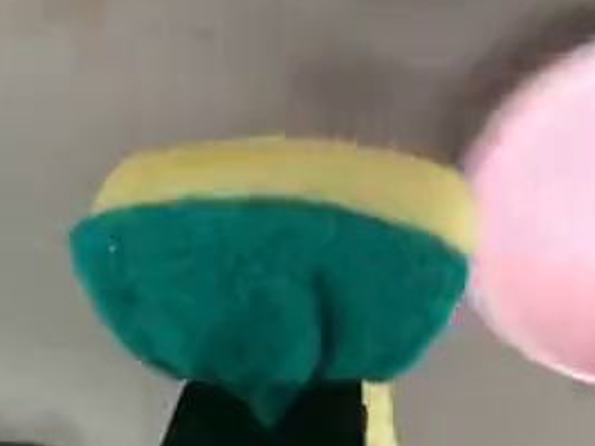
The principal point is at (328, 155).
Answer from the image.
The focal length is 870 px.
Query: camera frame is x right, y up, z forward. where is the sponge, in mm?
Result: (-9, -19, 136)
